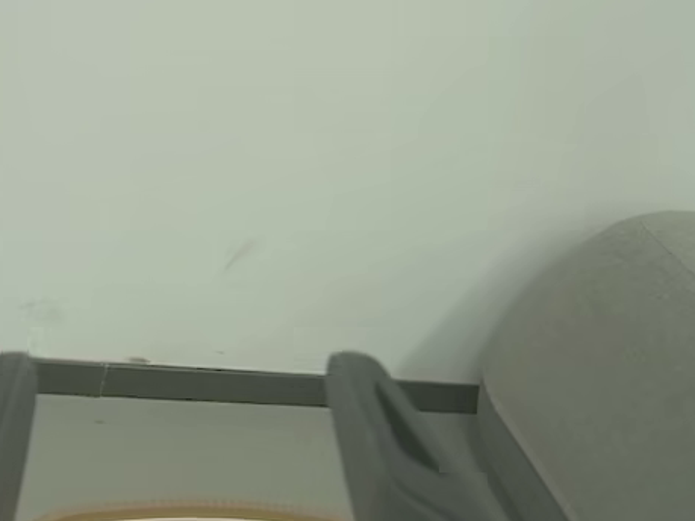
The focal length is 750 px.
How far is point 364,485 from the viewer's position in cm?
9.4

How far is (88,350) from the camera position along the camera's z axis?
683 mm

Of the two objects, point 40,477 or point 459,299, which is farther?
point 459,299

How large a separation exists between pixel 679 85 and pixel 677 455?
319 mm

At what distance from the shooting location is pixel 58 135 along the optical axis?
54.3cm

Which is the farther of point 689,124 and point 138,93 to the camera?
point 689,124

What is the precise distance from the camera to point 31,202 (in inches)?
22.45

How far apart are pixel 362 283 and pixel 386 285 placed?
1.07 inches

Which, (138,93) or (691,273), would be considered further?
(691,273)

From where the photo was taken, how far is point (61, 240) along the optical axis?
0.600 meters

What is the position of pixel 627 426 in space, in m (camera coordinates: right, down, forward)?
(0.217, 0.133, 0.638)

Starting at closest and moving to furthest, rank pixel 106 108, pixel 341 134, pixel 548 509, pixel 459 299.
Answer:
pixel 106 108 < pixel 341 134 < pixel 548 509 < pixel 459 299

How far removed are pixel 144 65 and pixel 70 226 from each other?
0.505ft

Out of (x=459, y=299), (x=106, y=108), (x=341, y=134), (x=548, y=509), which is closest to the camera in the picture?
(x=106, y=108)

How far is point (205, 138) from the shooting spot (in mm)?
589

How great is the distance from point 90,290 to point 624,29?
49.9cm

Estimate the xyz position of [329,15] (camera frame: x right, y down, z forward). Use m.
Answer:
(-0.015, -0.181, 0.563)

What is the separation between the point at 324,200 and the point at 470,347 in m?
0.284

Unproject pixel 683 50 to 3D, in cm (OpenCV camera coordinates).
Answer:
(27.8, -17.6, 68.9)

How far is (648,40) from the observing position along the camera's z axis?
0.670 m

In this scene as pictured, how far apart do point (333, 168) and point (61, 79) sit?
0.241 meters

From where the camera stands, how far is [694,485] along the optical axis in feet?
1.918

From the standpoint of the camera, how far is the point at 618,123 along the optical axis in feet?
2.355
